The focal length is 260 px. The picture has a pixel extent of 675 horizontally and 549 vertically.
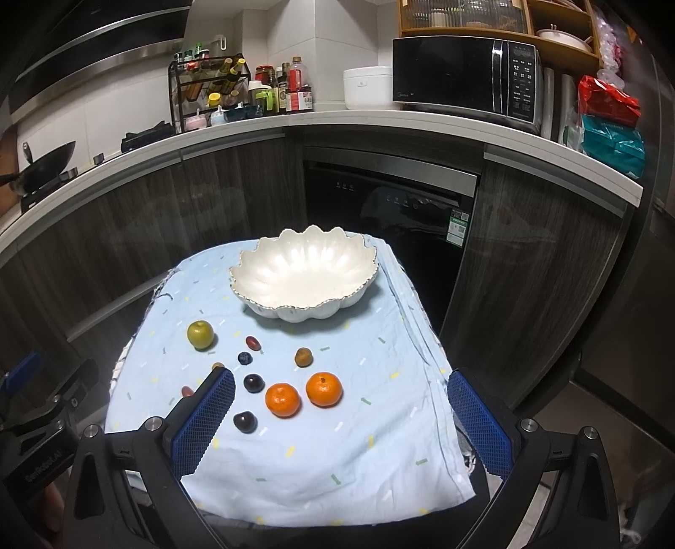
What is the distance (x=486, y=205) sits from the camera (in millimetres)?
455

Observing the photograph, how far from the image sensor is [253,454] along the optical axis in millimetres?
258

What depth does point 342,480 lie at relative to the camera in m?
0.234

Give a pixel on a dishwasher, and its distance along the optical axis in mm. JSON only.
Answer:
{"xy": [388, 203], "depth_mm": 650}

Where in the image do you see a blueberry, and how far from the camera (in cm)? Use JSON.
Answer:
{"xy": [245, 358], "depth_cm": 36.9}

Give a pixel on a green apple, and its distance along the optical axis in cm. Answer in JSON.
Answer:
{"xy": [201, 335], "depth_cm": 37.5}

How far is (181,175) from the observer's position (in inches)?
22.82

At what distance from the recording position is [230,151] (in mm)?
652

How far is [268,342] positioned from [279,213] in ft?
2.031

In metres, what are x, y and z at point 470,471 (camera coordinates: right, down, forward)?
(0.147, 0.204, 0.213)

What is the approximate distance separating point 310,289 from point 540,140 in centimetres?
51.3

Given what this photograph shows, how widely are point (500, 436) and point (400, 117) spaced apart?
587mm

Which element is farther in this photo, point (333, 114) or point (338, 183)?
point (338, 183)

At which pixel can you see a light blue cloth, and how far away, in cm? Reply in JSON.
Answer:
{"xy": [338, 465], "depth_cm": 24.8}

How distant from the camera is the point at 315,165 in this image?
0.776 m

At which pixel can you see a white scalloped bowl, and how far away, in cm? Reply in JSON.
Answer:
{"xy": [304, 275], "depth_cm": 54.9}

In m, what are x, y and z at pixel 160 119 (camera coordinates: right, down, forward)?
(-0.811, -0.772, 0.758)

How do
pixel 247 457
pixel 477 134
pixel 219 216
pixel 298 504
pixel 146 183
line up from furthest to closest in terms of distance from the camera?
pixel 219 216
pixel 146 183
pixel 477 134
pixel 247 457
pixel 298 504

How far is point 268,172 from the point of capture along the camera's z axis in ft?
2.567

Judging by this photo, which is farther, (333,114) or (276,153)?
(276,153)

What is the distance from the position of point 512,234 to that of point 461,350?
381 mm

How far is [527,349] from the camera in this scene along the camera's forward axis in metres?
0.510
